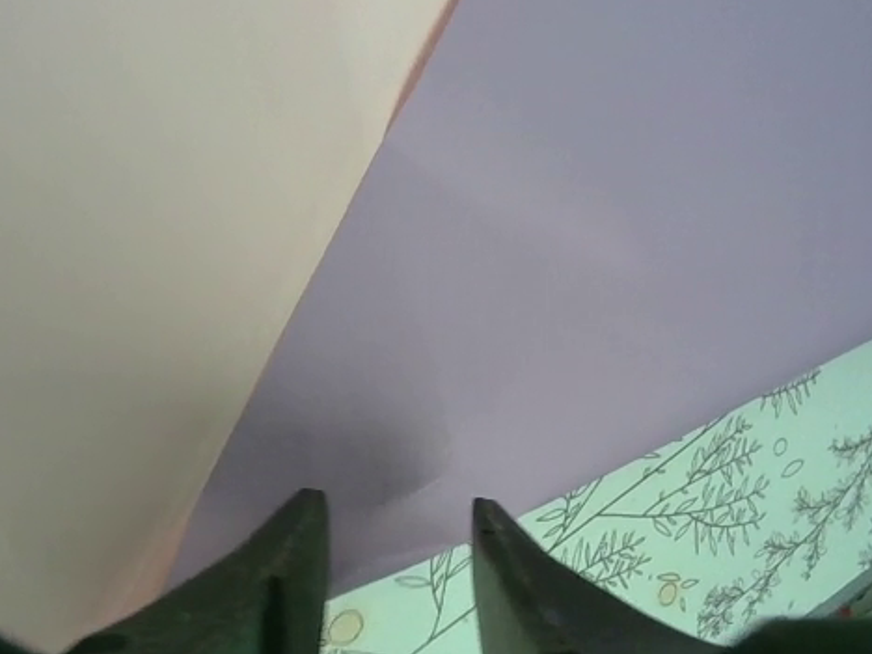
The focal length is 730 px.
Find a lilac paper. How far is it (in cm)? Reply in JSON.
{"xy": [653, 190], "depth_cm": 18.9}
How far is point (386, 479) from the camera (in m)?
0.164
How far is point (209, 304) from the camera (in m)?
0.139
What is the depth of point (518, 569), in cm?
10.3
